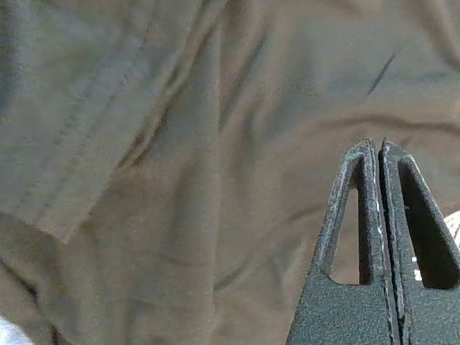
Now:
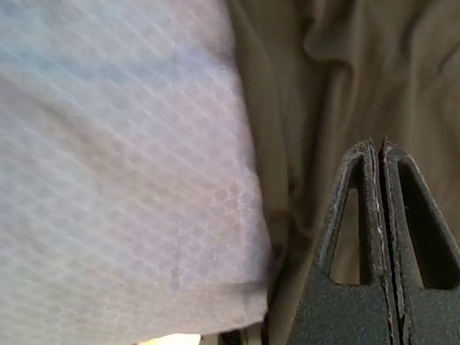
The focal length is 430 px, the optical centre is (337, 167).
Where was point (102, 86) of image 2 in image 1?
out of view
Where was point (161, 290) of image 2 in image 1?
out of view
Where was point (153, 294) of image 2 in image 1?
out of view
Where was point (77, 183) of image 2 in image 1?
out of view
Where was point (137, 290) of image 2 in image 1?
out of view
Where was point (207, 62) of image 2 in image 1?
out of view
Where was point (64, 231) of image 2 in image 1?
out of view
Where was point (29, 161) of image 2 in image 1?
out of view
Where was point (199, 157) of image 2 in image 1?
out of view
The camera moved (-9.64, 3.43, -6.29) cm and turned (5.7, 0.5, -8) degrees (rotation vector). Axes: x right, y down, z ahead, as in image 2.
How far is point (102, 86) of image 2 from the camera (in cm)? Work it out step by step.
Same point in image 1: out of view, so can't triangulate
Estimated depth ≈ 16.8 cm
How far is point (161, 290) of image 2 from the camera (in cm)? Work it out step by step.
Same point in image 1: out of view, so can't triangulate
Estimated depth ≈ 21.5 cm
